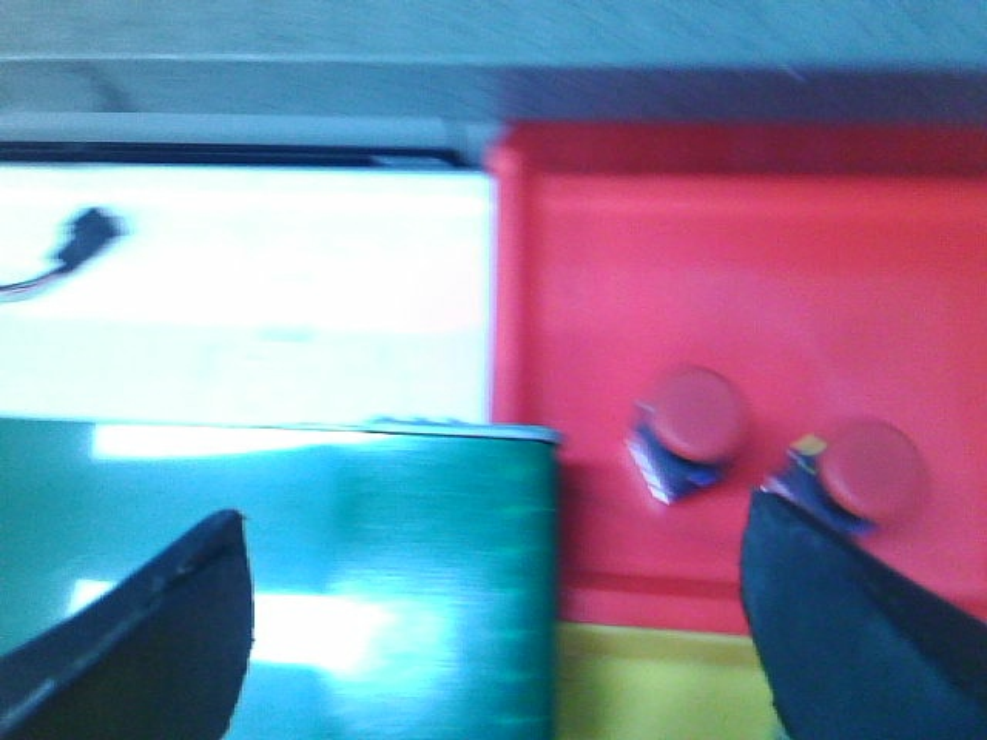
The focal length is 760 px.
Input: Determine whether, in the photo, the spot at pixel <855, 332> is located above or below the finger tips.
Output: Above.
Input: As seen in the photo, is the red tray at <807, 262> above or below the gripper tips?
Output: Above.
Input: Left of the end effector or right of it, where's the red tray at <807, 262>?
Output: Right.
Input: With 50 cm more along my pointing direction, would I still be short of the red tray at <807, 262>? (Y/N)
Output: N.
